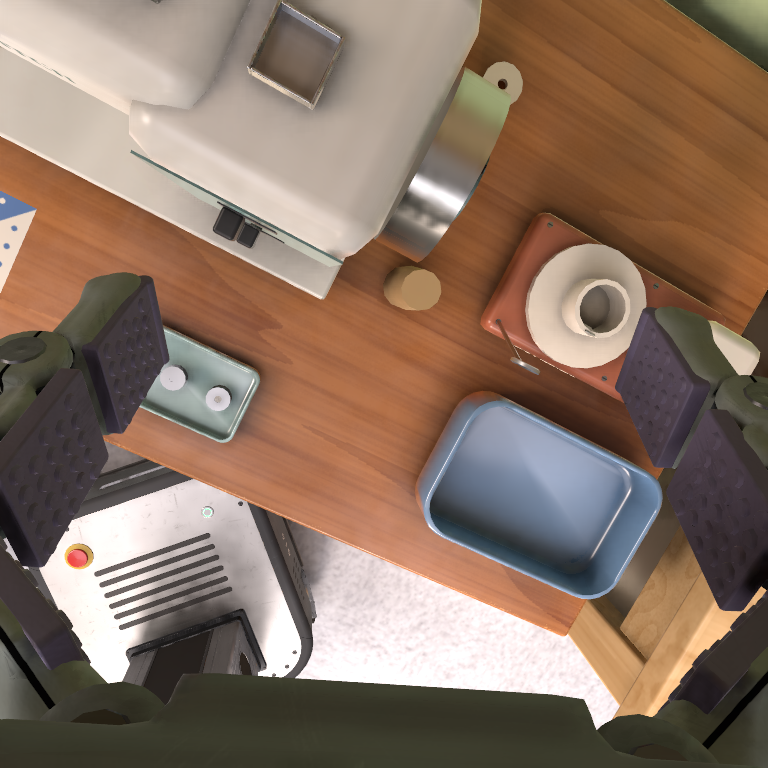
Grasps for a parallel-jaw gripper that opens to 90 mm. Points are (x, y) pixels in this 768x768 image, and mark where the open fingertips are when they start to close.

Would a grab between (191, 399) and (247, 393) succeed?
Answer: Yes

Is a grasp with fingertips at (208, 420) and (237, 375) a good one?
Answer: Yes

